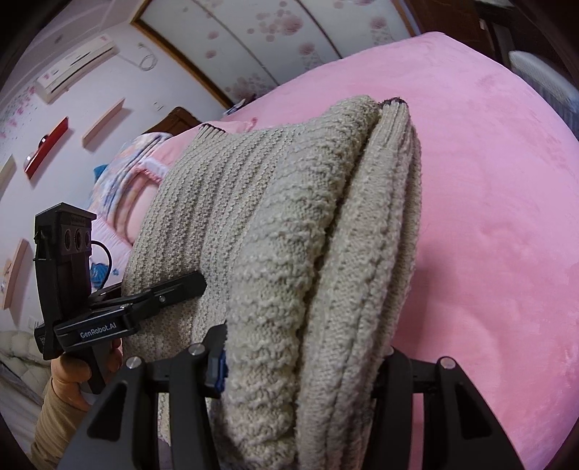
**Need the camera-distance difference: the spot at pixel 144,314 minus the spot at pixel 439,367. Measure in cm. No need to be exact.**
6

**Need the camera-distance difference: the spot at pixel 311,89 minus the spot at pixel 459,244. Measure in cm. No need to be exact.**
64

**Need the camera-distance difference: the spot at pixel 233,102 minus the spot at pixel 131,309. Measure in cm. No need to be exact.**
200

**Along the viewing direction, how far away is the spot at pixel 369,105 (cm)? No need to be exact.**
9

**Any idea how far the spot at pixel 131,309 is from the spot at pixel 369,105 (cm)? No need to be exact.**
19

**What is the distance between the spot at pixel 311,89 and the spot at pixel 459,244, measured point to point (cm)? No need to be exact.**
100

